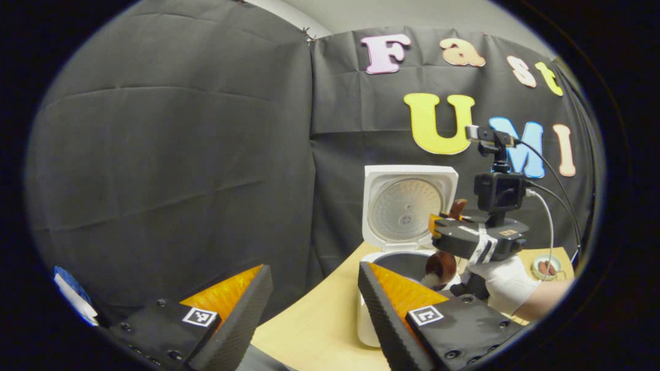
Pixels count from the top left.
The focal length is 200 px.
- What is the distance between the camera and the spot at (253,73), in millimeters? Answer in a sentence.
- The distance between the lens and the spot at (253,73) is 742 mm.
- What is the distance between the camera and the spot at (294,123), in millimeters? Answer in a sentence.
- The distance between the lens and the spot at (294,123) is 999 mm.
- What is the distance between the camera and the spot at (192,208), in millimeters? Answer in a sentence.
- The distance between the lens and the spot at (192,208) is 569 mm.
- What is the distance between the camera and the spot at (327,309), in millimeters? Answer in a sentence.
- The distance between the lens and the spot at (327,309) is 421 mm.
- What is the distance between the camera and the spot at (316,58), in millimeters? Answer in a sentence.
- The distance between the lens and the spot at (316,58) is 1083 mm.
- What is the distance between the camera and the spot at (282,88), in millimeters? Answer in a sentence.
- The distance between the lens and the spot at (282,88) is 906 mm.
